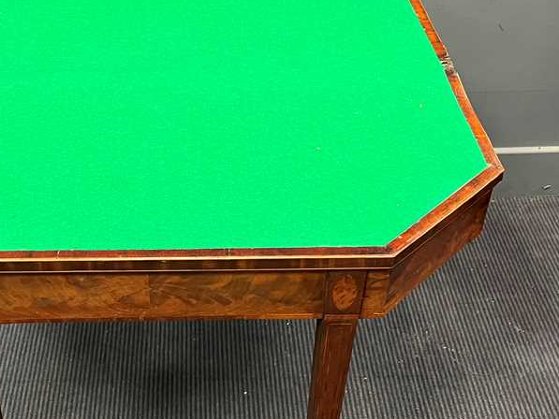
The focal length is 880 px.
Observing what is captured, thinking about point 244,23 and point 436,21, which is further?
point 436,21

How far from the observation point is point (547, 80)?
2.27m

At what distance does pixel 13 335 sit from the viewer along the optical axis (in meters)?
1.94

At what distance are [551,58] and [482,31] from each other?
0.20 meters

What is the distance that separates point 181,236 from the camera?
105cm

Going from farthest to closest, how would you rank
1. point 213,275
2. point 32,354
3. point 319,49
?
1. point 32,354
2. point 319,49
3. point 213,275

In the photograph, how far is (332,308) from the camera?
1.12 meters

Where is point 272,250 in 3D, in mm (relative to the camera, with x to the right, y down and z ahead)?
(-9, 48, 1041)

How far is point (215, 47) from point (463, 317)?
0.98 metres

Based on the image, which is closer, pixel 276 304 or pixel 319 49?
pixel 276 304

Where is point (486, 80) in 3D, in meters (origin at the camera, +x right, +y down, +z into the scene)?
(0.50, -0.31, 2.25)

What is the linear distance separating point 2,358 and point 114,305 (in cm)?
92

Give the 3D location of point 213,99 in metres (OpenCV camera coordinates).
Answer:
(-0.10, -0.16, 1.29)

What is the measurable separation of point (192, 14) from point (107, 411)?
827 mm

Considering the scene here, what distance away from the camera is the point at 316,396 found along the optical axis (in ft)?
4.15

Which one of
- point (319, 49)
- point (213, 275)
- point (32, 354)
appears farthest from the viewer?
point (32, 354)

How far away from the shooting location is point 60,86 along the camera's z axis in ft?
4.25

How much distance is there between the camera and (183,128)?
4.02 ft

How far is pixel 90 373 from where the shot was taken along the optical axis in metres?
1.86

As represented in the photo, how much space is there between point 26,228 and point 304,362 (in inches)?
39.7

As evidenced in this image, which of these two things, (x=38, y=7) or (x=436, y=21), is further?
(x=436, y=21)

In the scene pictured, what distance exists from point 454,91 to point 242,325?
0.88 metres

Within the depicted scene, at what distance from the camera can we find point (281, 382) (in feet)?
6.16
